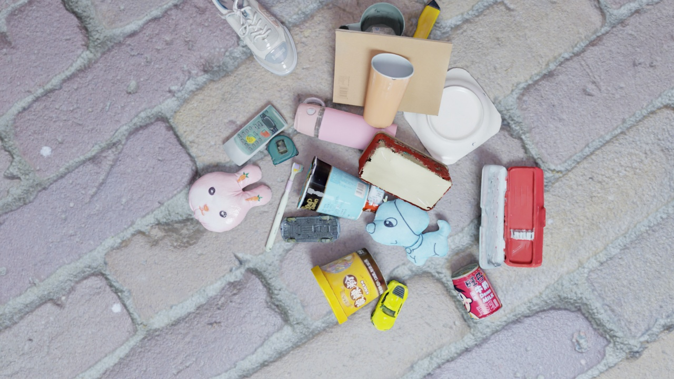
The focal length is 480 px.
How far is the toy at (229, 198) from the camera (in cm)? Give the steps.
Edges: (190, 208), (262, 173)
Real size ≈ 16.1 cm
Size in pixels = sqrt((262 - 190)^2 + (208 - 173)^2) = 80 px
Distance from the camera = focal length * real size / size in pixels = 480 * 16.1 / 80 = 96.6 cm
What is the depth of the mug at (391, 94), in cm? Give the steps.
Edges: (394, 53), (382, 128)
Real size ≈ 13.9 cm
Size in pixels = sqrt((394 - 382)^2 + (128 - 53)^2) = 76 px
Distance from the camera = focal length * real size / size in pixels = 480 * 13.9 / 76 = 87.8 cm
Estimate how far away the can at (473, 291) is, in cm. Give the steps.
Edges: (462, 267), (489, 315)
Real size ≈ 10.7 cm
Size in pixels = sqrt((489 - 462)^2 + (315 - 267)^2) = 55 px
Distance from the camera = focal length * real size / size in pixels = 480 * 10.7 / 55 = 93.4 cm
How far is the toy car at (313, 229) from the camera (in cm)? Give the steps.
Edges: (280, 229), (340, 228)
Real size ≈ 11.9 cm
Size in pixels = sqrt((340 - 280)^2 + (229 - 228)^2) = 60 px
Distance from the camera = focal length * real size / size in pixels = 480 * 11.9 / 60 = 95.2 cm
